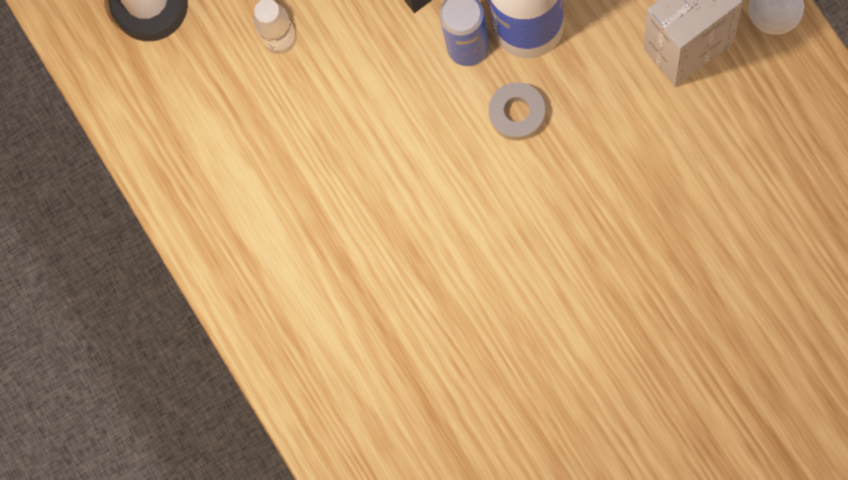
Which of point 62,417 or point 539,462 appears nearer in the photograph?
point 539,462

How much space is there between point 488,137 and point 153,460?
93.5 cm

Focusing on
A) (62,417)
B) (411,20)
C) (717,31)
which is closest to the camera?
(717,31)

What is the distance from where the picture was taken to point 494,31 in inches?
98.25

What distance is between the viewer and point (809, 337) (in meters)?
2.400

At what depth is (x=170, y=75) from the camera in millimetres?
2535

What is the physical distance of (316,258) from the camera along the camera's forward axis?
97.23 inches

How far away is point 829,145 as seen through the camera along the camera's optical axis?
2.447 metres

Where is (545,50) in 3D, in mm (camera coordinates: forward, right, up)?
(2486, 151, 235)

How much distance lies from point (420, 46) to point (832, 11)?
939 millimetres

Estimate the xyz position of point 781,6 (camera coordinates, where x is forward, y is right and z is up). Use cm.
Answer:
(242.1, 43.2, 28.2)

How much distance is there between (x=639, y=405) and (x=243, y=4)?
0.712 m

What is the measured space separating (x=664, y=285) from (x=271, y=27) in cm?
57.2

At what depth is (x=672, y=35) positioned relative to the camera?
2.326m

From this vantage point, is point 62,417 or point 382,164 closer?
point 382,164

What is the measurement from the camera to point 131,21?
2517 millimetres

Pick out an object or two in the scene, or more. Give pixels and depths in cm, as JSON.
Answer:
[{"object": "box", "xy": [689, 34], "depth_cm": 232.4}, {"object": "bottle", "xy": [274, 27], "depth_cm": 244.5}]

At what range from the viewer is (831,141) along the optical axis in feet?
8.031
